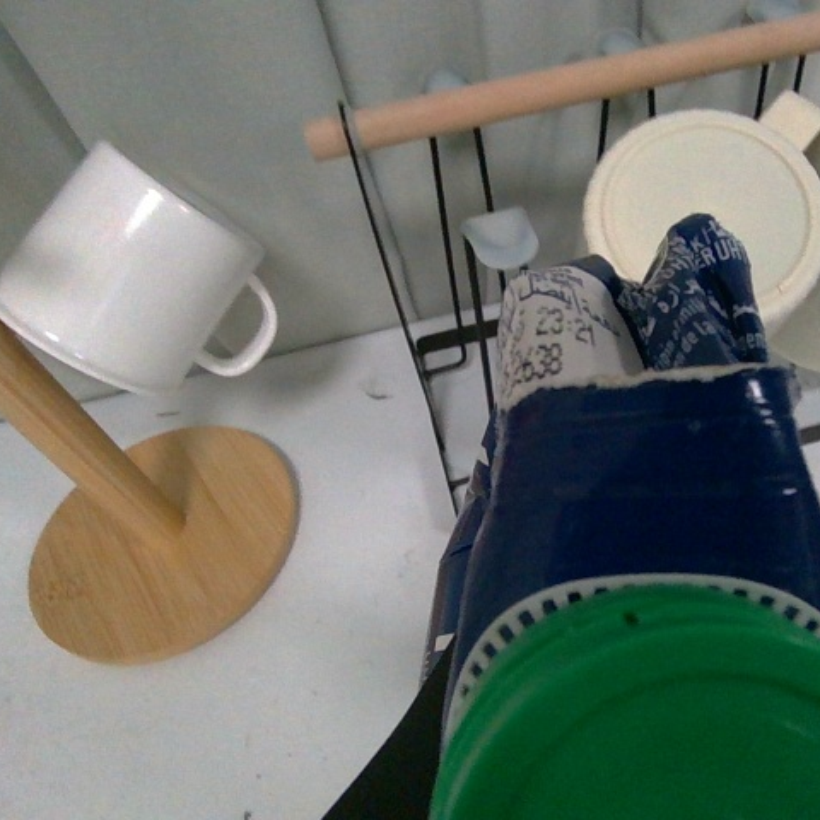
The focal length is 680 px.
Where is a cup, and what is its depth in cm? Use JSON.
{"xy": [128, 272], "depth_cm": 22.8}
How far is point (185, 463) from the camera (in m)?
0.351
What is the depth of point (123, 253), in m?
0.226
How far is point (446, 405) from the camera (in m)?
0.372
